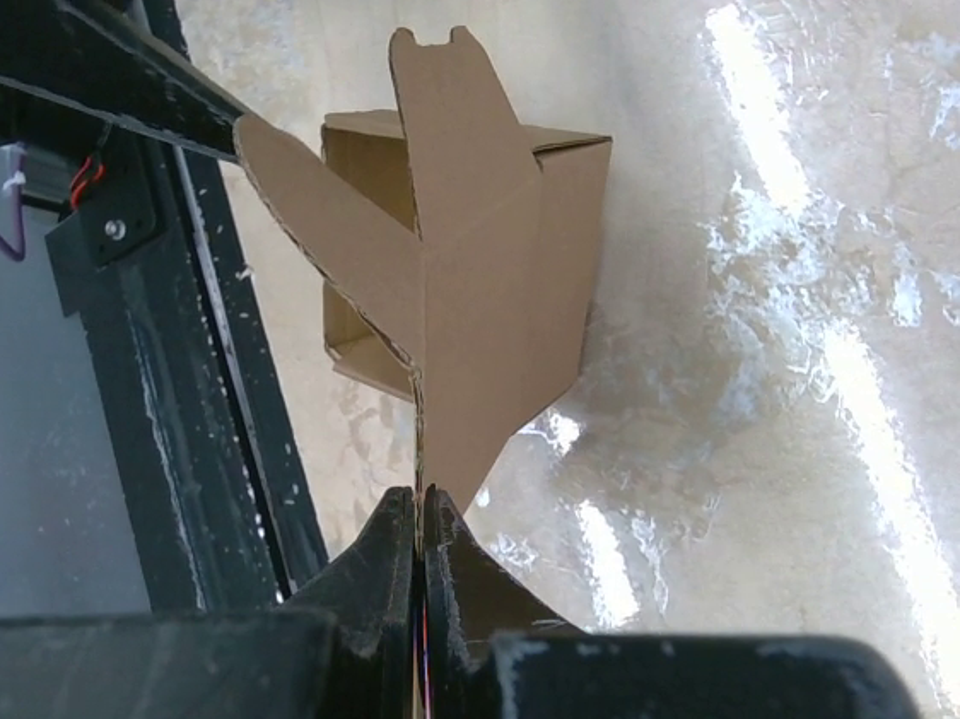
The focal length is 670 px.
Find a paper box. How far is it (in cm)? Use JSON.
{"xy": [444, 221], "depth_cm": 15.8}
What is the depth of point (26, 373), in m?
0.515
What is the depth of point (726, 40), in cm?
28.9
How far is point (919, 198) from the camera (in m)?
0.260
